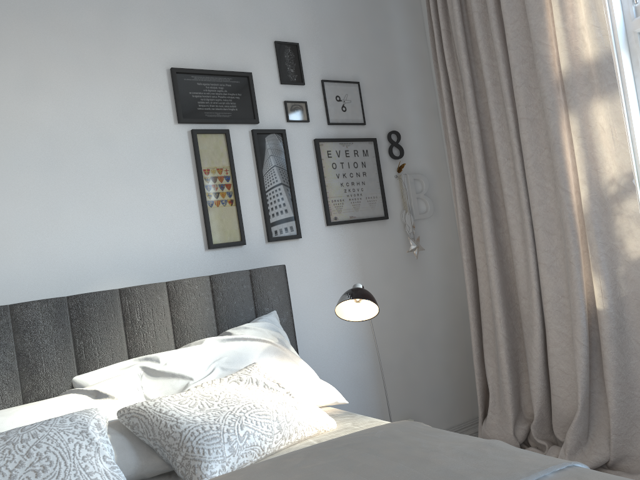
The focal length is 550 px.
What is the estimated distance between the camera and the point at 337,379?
8.38 ft

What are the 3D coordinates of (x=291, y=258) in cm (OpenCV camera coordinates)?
(-13, 4, 250)

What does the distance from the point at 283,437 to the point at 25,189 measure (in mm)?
1279

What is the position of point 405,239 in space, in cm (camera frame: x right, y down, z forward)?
(44, -6, 286)

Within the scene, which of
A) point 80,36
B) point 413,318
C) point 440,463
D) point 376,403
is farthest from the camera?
point 413,318

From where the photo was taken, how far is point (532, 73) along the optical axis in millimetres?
2297

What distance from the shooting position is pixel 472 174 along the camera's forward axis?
2.61m

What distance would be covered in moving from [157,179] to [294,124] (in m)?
0.71

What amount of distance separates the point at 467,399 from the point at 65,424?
219 cm

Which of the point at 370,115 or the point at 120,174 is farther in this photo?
the point at 370,115

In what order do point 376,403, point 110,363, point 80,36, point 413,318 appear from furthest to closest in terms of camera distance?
point 413,318 → point 376,403 → point 80,36 → point 110,363

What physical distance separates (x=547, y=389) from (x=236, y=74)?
1.90m

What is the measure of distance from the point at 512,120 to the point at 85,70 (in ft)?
5.72

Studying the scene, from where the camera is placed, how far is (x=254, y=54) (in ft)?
8.22

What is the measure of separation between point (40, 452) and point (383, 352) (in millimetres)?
1745

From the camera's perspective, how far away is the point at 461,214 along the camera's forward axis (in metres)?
2.64

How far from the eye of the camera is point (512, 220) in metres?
2.42

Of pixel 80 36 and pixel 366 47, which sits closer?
pixel 80 36

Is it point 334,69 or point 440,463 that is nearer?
point 440,463

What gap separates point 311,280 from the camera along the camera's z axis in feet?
8.33

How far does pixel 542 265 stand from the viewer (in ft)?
7.55

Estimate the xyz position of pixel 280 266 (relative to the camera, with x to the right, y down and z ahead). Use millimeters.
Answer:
(-161, 67, 2280)

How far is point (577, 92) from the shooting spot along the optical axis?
6.95 ft
